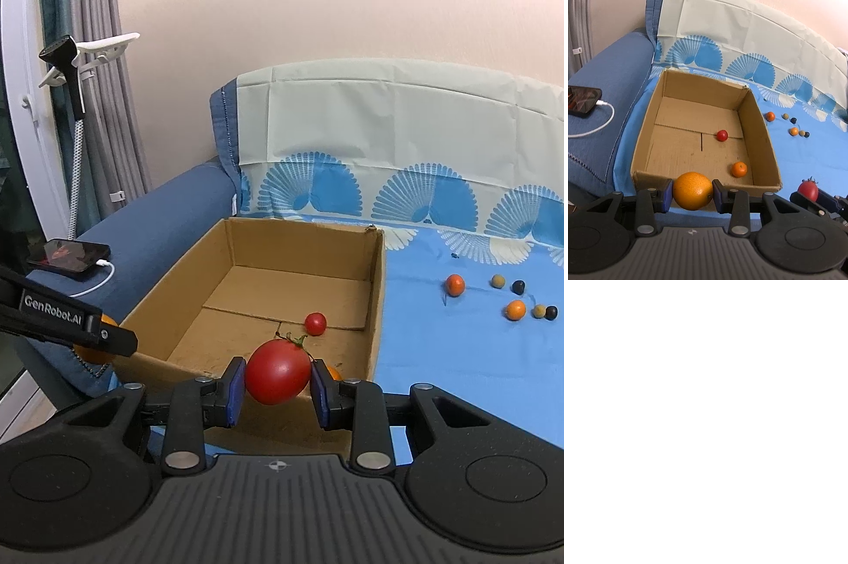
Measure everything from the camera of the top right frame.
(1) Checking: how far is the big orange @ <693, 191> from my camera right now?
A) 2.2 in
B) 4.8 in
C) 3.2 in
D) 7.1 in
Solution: B) 4.8 in
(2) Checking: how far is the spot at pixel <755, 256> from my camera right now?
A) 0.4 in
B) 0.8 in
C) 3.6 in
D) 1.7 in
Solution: D) 1.7 in
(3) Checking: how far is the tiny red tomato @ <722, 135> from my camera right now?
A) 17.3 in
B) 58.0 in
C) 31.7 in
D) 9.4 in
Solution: A) 17.3 in
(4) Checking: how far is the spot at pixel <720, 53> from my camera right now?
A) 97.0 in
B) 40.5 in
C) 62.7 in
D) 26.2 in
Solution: D) 26.2 in
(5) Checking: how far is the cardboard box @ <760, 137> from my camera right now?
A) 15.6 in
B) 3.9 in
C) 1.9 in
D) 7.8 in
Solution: A) 15.6 in
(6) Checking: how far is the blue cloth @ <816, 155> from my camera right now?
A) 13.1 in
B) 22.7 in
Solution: B) 22.7 in
